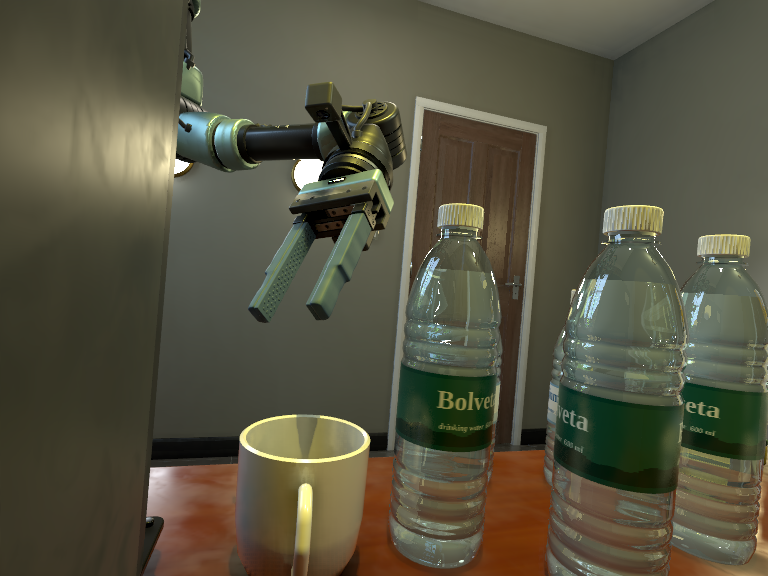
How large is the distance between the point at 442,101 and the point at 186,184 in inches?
59.23

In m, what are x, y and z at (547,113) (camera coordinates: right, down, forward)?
(1.052, -1.123, 2.702)

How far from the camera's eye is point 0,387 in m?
0.09

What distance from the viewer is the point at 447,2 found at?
7.924 ft

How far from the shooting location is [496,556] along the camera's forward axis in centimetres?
29.0

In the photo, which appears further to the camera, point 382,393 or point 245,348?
point 382,393

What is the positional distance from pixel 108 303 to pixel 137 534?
0.421 feet

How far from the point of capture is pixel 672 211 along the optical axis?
92.98 inches

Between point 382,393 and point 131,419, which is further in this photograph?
point 382,393

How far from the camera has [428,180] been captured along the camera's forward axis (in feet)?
8.11

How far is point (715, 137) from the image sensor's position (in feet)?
7.11

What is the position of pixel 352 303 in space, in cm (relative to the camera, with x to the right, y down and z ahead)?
(-17.6, 8.7, 235.2)

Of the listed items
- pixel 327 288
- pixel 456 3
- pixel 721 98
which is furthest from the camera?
pixel 456 3

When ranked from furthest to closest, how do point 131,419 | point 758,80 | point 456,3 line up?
point 456,3, point 758,80, point 131,419

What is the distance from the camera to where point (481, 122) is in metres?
2.56

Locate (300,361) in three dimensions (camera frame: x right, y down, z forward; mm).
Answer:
(-452, 398, 2275)

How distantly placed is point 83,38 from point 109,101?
2.1 cm

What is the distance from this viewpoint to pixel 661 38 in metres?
2.51

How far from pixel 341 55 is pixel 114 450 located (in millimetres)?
2524

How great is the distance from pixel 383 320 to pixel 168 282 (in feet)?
3.72

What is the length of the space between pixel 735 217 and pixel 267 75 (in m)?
2.45

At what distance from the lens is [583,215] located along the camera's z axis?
280.8 cm
